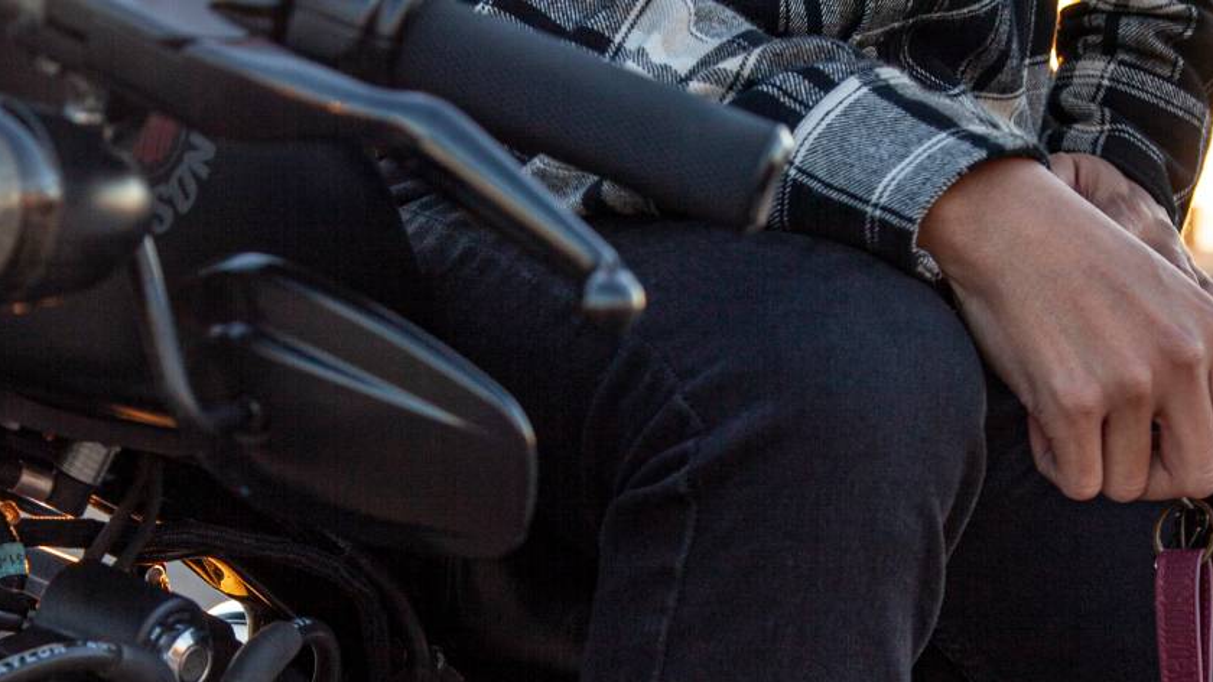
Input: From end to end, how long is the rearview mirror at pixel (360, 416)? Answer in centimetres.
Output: 12.3 cm
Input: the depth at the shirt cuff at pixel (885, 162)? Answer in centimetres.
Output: 139.2 cm
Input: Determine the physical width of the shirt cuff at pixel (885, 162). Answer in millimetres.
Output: 87 mm
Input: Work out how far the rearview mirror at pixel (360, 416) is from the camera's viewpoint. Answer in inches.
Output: 47.8 in
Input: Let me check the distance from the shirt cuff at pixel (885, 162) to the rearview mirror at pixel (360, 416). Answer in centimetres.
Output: 26.6 cm
